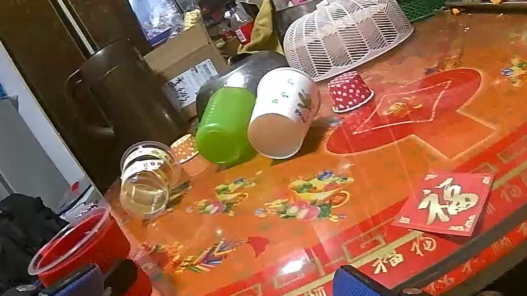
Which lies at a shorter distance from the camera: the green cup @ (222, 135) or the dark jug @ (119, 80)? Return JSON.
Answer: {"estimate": "green cup"}
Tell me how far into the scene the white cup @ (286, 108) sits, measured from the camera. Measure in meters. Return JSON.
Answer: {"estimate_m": 0.322}
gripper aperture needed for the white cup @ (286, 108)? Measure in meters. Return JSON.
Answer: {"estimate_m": 0.056}
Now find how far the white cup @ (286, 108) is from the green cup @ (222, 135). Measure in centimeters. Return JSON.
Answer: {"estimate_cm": 9.6}
